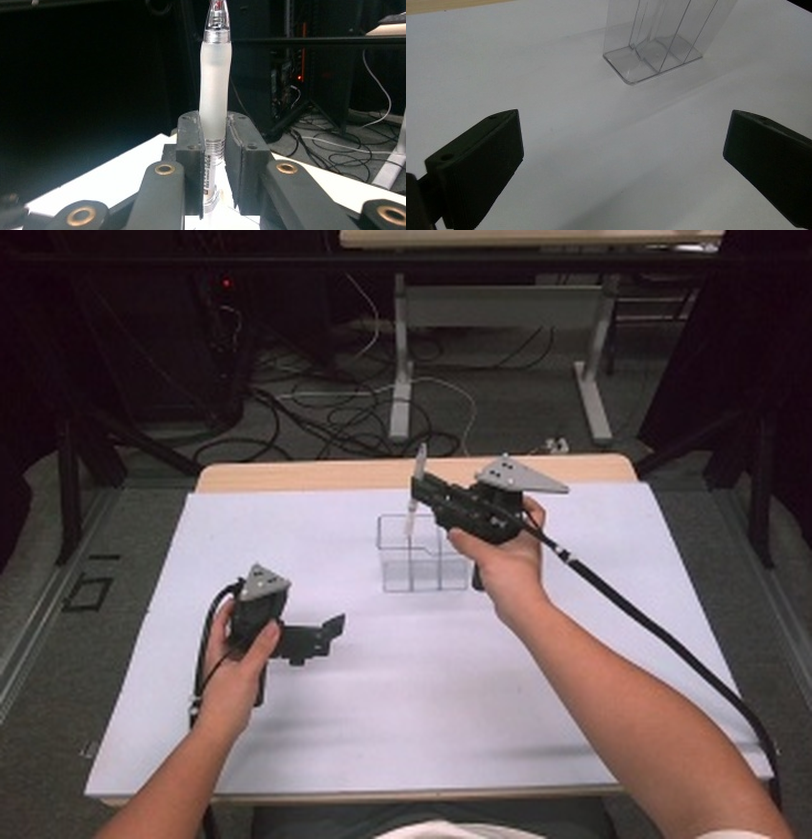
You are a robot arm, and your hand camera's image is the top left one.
Question: Now find how far the spot at column 326, row 19 is from the spot at column 189, row 35. Measure in meters. Number only.
Answer: 0.96

Question: Now find how far the spot at column 13, row 43 is from the spot at column 174, row 173. Measure in meters. Number only.
Answer: 1.02

Question: Now find how far the spot at column 329, row 57 is from the spot at column 142, row 76. Measure in meters. Number only.
Answer: 1.18

Question: What distance separates the spot at column 13, row 43 from the camera? Measure in meters. Number only.
Answer: 0.80

Question: distance camera the spot at column 65, row 107
Measure in meters. Number only.
Answer: 0.96

Question: Is the spot at column 329, row 57 or is the spot at column 189, row 35 the farther one from the camera?
Answer: spot at column 329, row 57

Question: Which is at a greater distance from the camera, the spot at column 326, row 19 or the spot at column 174, row 173?
Answer: spot at column 326, row 19

